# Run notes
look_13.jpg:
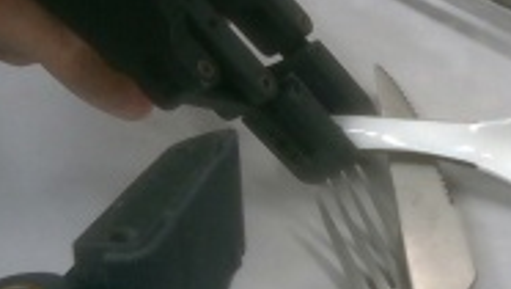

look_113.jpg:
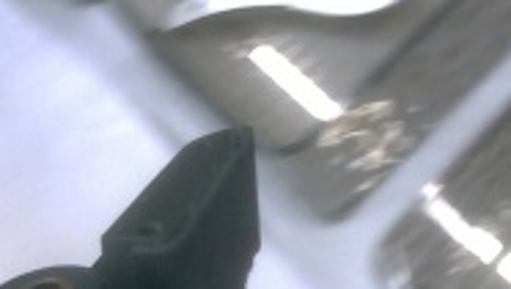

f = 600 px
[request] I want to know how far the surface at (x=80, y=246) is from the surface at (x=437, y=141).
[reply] 16.6 centimeters
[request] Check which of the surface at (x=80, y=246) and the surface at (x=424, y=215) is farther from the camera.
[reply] the surface at (x=80, y=246)
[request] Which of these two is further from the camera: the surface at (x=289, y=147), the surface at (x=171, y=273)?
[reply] the surface at (x=289, y=147)
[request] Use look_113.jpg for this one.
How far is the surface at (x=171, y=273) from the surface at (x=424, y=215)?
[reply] 19.4 centimeters
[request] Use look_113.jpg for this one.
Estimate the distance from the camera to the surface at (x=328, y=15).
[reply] 30.3 centimeters
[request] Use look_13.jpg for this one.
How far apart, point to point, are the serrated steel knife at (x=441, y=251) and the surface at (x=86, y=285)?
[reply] 13.0 centimeters
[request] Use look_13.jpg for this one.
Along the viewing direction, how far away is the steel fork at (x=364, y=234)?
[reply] 19.9 centimeters
